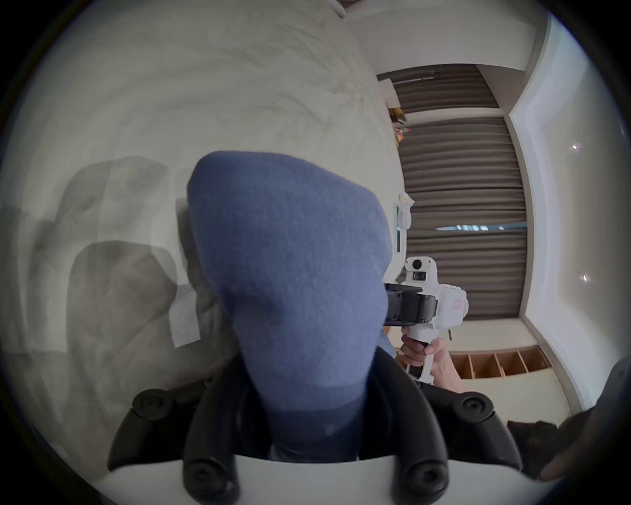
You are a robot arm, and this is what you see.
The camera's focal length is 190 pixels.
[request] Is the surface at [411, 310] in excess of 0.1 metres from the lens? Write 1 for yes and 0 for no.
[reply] 1
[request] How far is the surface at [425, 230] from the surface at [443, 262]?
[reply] 0.59 metres
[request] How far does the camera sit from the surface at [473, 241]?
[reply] 2.21 metres
